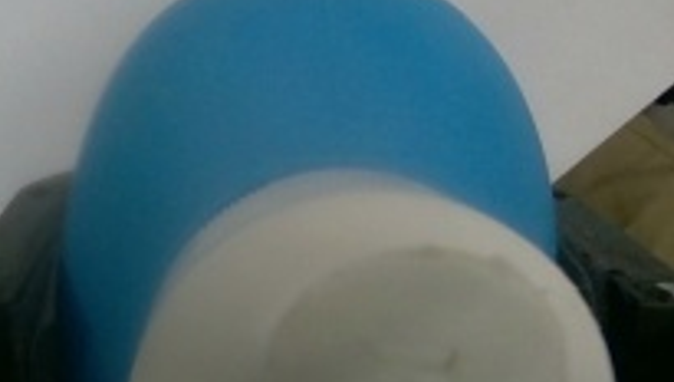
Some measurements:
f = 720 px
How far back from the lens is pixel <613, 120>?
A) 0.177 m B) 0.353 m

B

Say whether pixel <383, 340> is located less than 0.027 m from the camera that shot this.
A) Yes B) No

B

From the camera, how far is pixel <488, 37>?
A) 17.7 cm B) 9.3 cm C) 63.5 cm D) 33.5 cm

D

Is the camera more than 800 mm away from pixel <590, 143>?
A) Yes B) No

B

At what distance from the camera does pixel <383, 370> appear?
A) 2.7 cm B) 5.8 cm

B

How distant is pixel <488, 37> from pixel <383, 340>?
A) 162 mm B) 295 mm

B

